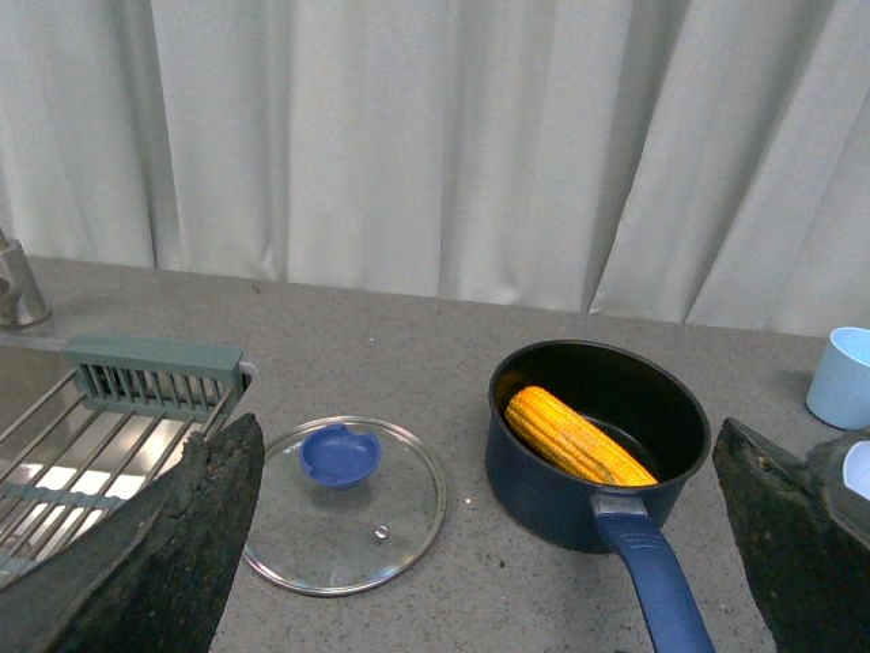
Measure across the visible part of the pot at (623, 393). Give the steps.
Physical size ≈ 13.2 cm
Edge pixels: (498, 498), (678, 495)
Size in pixels = √((678 - 498)² + (498 - 495)²) = 180 px
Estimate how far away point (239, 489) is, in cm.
8.7
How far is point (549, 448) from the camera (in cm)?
44.3
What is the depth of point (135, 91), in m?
0.634
